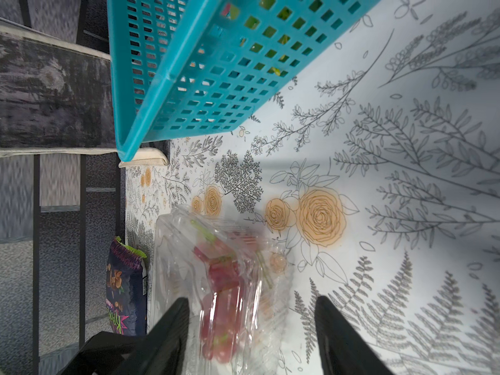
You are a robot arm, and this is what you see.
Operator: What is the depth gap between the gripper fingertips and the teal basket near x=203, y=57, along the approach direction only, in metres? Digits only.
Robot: 0.067
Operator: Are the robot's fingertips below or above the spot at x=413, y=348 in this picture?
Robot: above
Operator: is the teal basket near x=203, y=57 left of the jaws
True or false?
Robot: true
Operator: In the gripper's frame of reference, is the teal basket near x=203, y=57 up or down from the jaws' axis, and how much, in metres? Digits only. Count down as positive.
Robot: -0.096
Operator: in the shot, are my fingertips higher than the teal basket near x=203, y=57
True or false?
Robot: false
